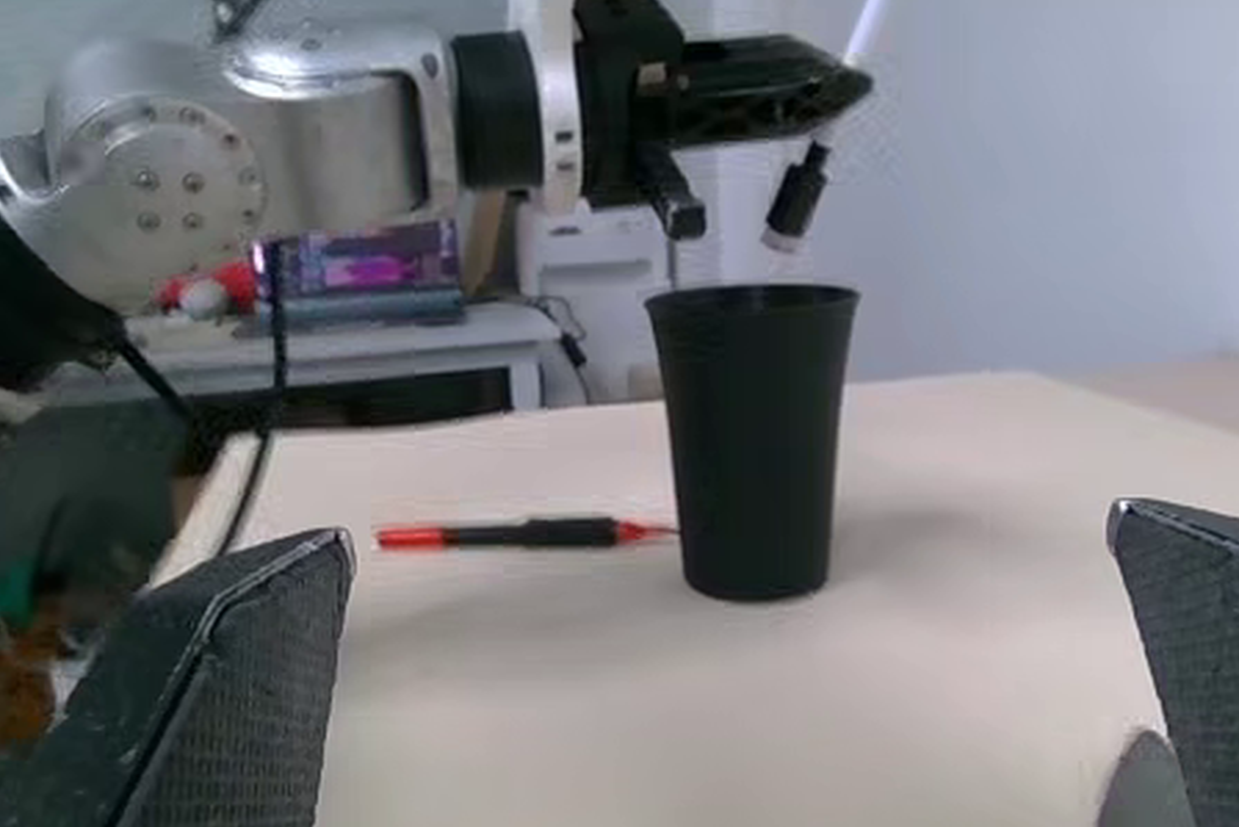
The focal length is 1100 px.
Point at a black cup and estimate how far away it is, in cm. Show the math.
Position in the image: (753, 438)
Edge pixels: (671, 445), (840, 441)
Apparent size = sqrt((840 - 671)^2 + (445 - 441)^2) = 169 px
True size: about 6.4 cm
Distance from the camera = focal length * true size / apparent size = 1100 * 6.4 / 169 = 41.7 cm
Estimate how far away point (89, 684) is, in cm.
6.7
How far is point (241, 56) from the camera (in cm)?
30.3
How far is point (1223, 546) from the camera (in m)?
0.08
